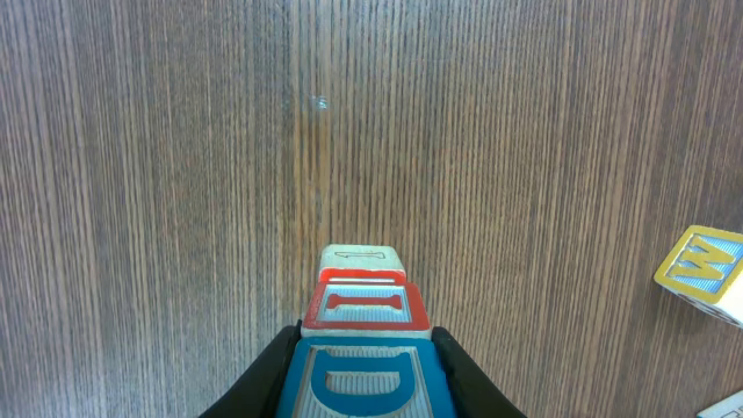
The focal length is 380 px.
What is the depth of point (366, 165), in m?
0.151
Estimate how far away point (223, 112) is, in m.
0.143
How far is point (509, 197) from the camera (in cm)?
15.8
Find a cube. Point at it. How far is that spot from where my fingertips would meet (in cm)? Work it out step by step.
Where the fingertips would meet: pixel (367, 346), depth ≈ 9.5 cm
Cube: pixel (700, 272), depth ≈ 15.2 cm
Forward = object depth - fingertip depth = 15.2 - 9.5 = 5.7 cm
Right of the fingertips ≈ 13.6 cm
Down from the fingertips ≈ -0.9 cm
Straight-line distance = sqrt(forward^2 + right^2 + down^2) = sqrt(5.7^2 + 13.6^2 + (-0.9)^2) = 14.8 cm
